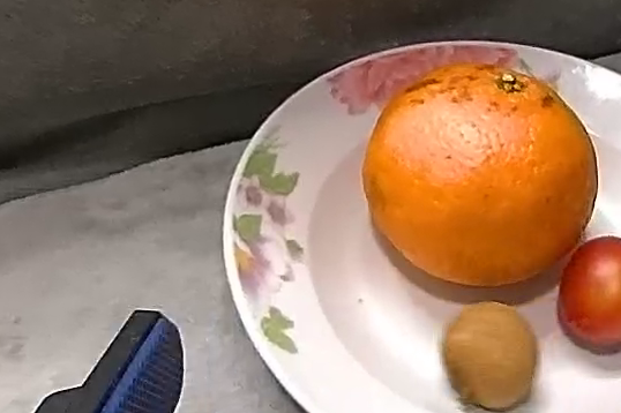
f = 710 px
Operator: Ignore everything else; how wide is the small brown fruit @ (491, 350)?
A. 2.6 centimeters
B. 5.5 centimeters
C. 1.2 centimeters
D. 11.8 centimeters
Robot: A
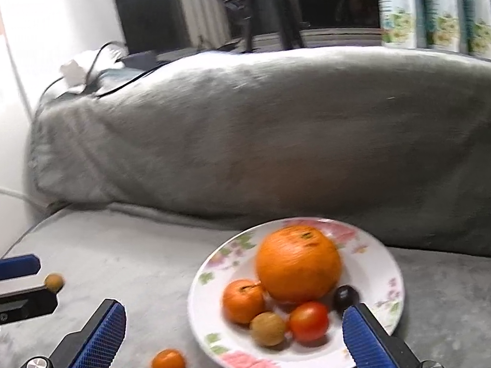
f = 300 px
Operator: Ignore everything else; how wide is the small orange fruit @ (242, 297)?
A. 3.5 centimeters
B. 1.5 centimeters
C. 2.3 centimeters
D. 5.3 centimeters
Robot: A
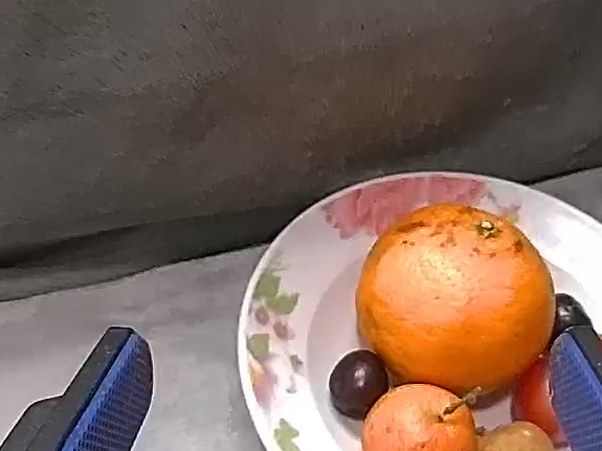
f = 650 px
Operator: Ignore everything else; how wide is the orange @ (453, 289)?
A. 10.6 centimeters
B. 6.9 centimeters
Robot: B
